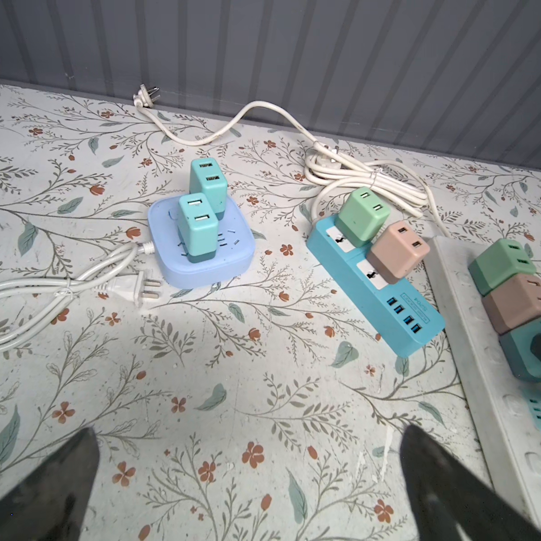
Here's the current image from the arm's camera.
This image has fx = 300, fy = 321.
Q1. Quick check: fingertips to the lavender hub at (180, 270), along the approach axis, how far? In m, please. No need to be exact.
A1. 0.19 meters

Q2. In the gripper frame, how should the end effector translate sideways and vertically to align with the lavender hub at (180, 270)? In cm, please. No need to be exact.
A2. left: 6 centimeters, down: 4 centimeters

